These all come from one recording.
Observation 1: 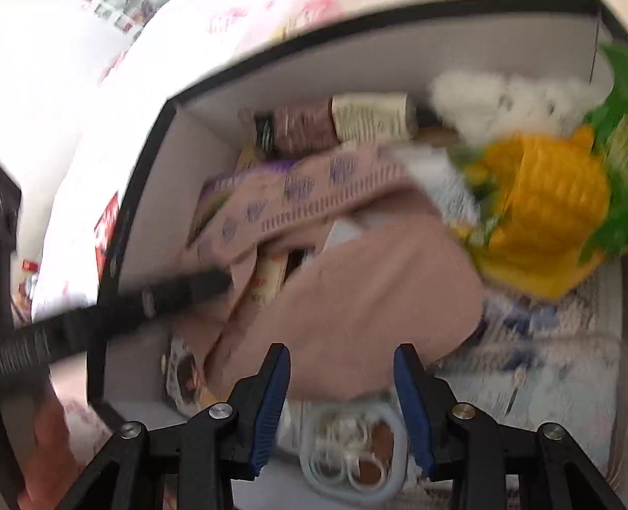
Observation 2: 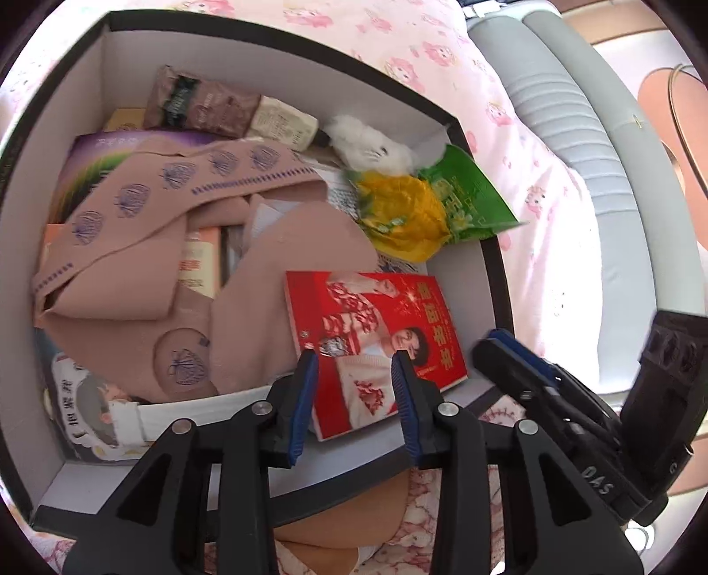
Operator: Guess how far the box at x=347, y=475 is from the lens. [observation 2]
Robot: ~9.4 cm
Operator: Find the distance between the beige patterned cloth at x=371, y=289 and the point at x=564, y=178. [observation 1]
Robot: ~8.7 cm
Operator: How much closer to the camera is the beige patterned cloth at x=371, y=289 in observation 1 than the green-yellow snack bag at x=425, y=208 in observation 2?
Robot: 4.4 cm
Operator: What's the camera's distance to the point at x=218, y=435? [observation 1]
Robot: ~6.8 cm
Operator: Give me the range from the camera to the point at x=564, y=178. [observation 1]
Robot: ~7.4 cm
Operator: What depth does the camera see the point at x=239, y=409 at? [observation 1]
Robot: ~8.0 cm
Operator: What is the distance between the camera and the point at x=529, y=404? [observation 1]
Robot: ~9.0 cm
